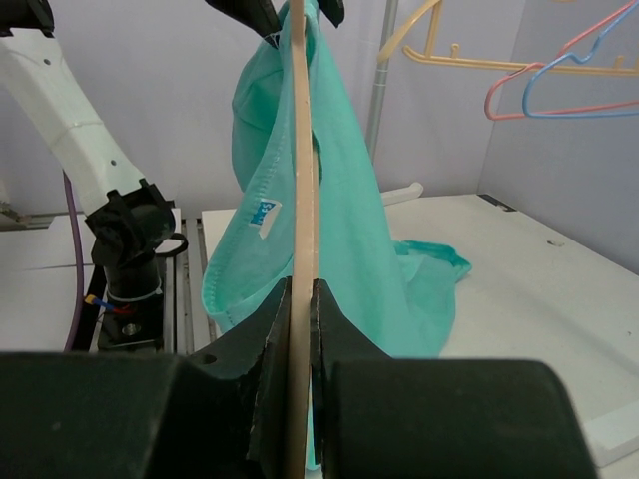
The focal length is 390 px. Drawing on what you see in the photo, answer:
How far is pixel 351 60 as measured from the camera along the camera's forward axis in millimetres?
776

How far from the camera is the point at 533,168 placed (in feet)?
2.811

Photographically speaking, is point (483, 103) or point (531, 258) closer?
point (531, 258)

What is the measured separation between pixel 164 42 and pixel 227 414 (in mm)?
761

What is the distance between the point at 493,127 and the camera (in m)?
0.944

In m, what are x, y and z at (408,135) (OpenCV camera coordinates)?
(0.203, -0.251, 0.890)

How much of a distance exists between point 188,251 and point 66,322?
0.726 feet

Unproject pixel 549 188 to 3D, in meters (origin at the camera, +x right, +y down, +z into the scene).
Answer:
(0.490, -0.122, 0.826)

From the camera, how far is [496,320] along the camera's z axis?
53.0 centimetres

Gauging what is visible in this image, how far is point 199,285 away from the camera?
569mm

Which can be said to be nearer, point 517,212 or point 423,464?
point 423,464

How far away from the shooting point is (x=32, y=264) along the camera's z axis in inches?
22.83

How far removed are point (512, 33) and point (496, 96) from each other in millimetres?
131

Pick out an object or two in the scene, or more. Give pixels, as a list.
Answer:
- hanger [300,199]
- hanging shirt [369,199]

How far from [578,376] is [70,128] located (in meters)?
0.628

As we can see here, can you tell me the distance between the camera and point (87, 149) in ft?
1.376

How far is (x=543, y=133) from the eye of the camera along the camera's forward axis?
0.823 meters
